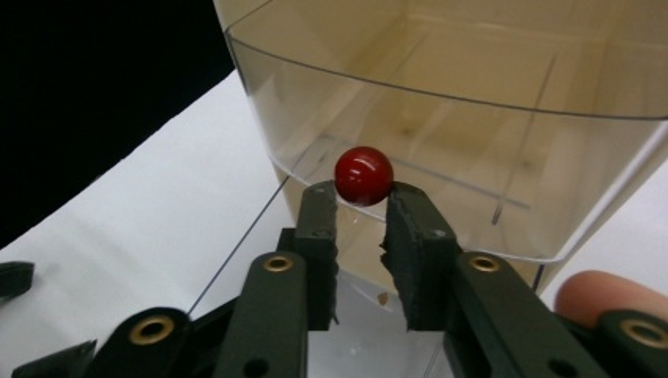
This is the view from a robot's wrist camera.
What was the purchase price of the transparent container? The photo does not allow me to tell the container's price.
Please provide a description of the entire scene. A dark gripper holds a glossy red ball between the tips of its two jaws, in front of a clear, open-topped container. The container stands on a white surface, and a black area fills the upper left of the view. Part of what appears to be a fingertip is visible at the right edge.
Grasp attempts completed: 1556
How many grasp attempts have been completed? A total of 1556 grasp attempts have been completed.
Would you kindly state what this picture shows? The picture shows a dark two-jawed gripper with a shiny red ball at its tips, beside a transparent container on a white surface.
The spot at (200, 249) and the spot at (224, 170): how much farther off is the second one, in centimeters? It's 5cm farther away.
